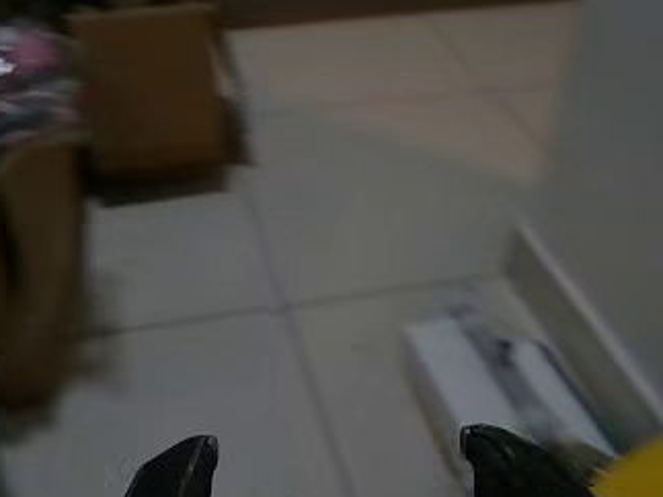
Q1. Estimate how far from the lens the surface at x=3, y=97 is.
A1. Around 90.1 cm.

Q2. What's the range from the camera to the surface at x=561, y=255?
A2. The surface at x=561, y=255 sits about 114.9 cm away.

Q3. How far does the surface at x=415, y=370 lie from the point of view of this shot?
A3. It's 106.1 cm away.

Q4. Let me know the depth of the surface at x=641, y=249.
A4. Somewhere near 97.4 cm.

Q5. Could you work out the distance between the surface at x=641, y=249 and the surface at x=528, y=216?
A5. Roughly 26.4 cm.

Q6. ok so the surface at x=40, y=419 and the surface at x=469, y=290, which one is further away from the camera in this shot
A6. The surface at x=469, y=290 is further.

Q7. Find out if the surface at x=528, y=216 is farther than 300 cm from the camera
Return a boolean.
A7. false

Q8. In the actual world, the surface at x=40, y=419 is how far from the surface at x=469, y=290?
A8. The distance is about 63.6 cm.

